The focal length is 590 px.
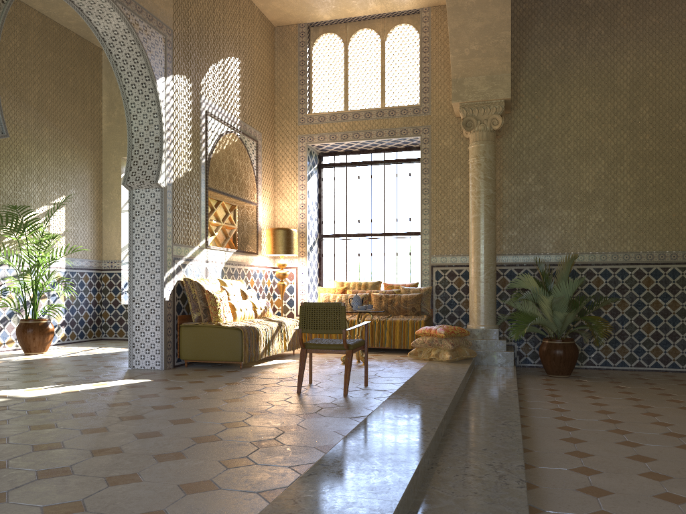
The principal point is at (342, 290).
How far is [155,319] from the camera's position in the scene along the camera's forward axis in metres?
10.1

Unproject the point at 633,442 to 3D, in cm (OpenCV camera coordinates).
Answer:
(331, 173, 676)

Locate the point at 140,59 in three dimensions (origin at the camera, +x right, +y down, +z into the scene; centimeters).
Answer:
(-329, -375, 964)

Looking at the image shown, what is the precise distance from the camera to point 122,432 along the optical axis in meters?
5.70

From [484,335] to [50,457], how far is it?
9.41 meters

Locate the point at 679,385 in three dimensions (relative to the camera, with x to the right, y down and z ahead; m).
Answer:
(6.13, 1.73, 10.80)

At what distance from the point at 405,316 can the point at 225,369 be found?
4.53 metres

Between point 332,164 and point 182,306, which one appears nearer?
point 182,306

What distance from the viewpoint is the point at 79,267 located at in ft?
50.5

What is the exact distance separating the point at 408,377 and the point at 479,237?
15.0 ft

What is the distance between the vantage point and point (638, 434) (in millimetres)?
7097

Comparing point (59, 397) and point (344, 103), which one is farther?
point (344, 103)

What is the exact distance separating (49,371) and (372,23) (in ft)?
35.1

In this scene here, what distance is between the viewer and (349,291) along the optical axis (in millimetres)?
13897

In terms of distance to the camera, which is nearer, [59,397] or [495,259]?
[59,397]

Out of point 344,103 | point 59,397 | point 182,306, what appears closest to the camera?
point 59,397

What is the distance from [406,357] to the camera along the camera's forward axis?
1205cm

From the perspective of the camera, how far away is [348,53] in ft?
48.0

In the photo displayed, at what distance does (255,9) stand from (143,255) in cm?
709

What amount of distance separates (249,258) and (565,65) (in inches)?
322

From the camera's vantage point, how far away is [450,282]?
13.7m

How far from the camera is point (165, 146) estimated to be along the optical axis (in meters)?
10.1

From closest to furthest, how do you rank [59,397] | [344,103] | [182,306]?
[59,397]
[182,306]
[344,103]
